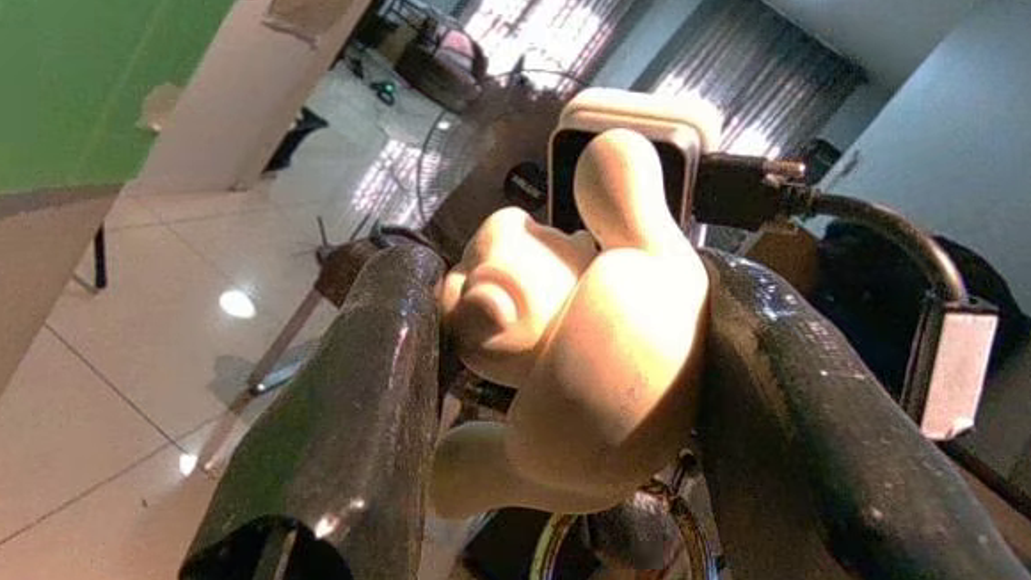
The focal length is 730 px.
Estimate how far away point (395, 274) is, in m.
0.092
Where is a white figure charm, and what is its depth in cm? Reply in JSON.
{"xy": [589, 330], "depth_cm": 8.5}
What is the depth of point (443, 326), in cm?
9.6
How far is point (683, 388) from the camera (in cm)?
8.4
